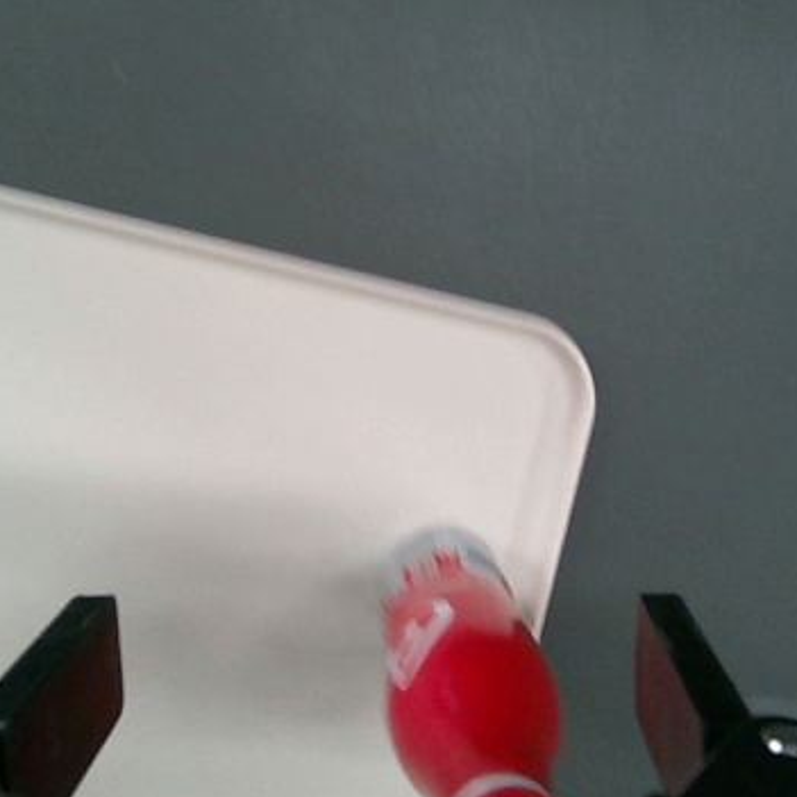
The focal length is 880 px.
### fingertips to the tray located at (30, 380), forward component along the gripper's pointing direction only (cm)?
18.3 centimeters.

### fingertips to the bottle, forward component along the gripper's pointing direction only (cm)?
6.6 centimeters.

### Is the bottle to your left, gripper-wise? Write 1 for yes and 0 for no.
0

### to reach the tray do the jaws go right? Write 1 for yes and 0 for no.
0

### What vertical jog, in the gripper's frame, puts the fingertips in line with the bottle (cm)?
Down by 5.3 centimeters.

